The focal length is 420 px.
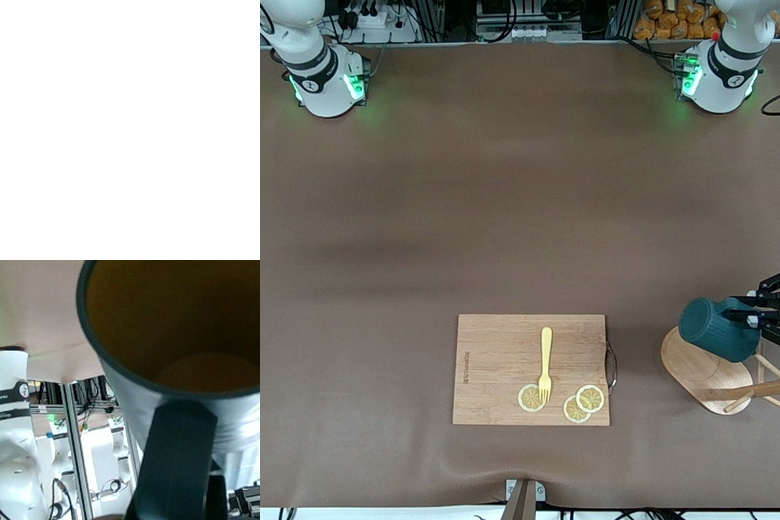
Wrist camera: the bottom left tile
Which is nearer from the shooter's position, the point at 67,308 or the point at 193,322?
the point at 193,322

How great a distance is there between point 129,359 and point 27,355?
1116 mm

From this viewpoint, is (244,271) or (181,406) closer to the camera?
(181,406)

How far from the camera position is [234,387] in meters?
0.193

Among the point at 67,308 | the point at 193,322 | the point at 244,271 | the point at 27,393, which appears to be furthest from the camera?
the point at 27,393

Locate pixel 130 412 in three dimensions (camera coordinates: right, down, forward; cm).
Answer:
(0.1, 0.7, 13.3)

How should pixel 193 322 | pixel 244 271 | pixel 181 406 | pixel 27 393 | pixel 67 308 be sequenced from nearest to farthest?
pixel 181 406 < pixel 244 271 < pixel 193 322 < pixel 67 308 < pixel 27 393

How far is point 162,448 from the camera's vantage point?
0.359ft

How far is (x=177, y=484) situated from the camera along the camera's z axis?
0.106 m

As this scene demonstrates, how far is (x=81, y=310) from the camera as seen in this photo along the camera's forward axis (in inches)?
4.94

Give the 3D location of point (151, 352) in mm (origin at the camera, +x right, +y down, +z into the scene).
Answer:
(10, -17, 190)

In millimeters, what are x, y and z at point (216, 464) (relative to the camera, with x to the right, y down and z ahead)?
(29, 25, 141)

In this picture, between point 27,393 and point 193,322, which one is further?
point 27,393

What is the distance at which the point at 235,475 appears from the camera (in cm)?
15.1

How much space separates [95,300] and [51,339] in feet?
3.494

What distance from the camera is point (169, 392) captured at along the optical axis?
0.349ft

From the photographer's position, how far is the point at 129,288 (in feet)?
0.512

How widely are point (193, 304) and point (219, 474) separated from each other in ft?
0.240

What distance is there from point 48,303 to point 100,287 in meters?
0.788

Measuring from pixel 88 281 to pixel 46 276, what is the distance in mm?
669

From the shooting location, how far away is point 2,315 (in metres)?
0.934

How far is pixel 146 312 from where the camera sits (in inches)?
6.74

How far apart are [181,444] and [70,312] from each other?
2.956 ft
